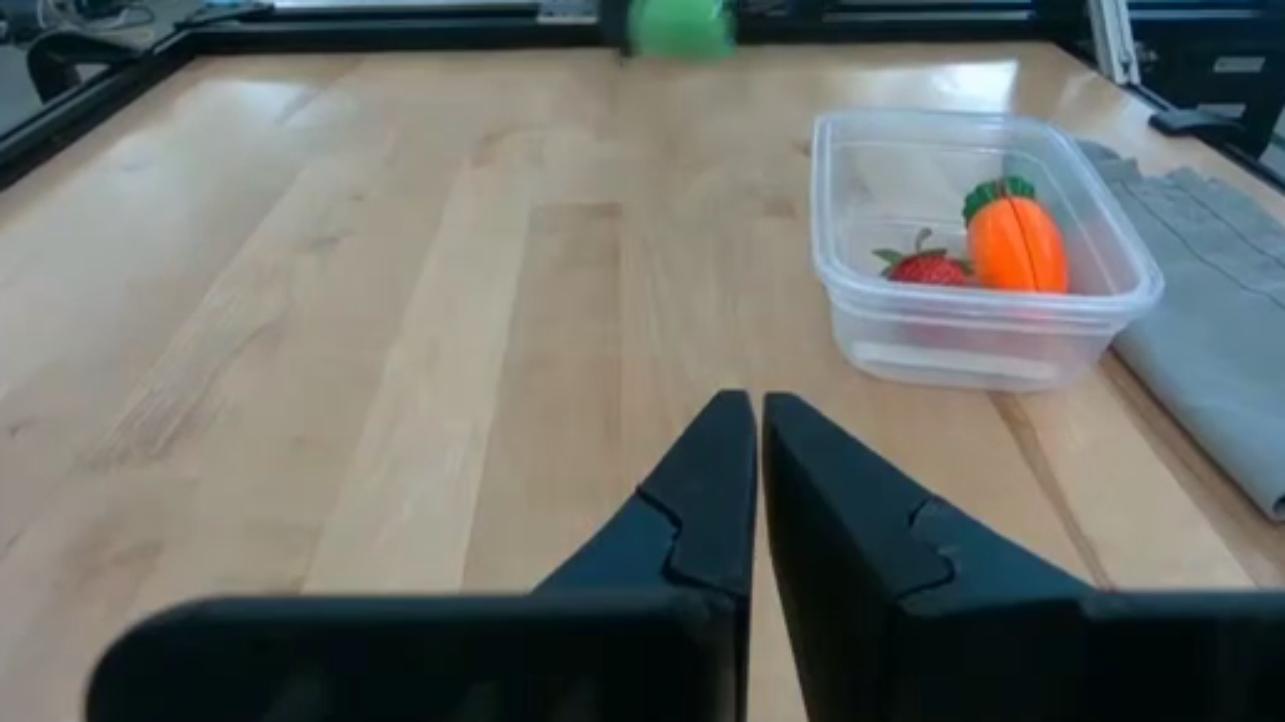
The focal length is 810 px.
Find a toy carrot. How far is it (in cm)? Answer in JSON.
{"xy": [1017, 245], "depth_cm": 33.5}
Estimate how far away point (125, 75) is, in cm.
56.8
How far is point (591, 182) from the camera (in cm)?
46.6
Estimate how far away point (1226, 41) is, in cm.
70.3
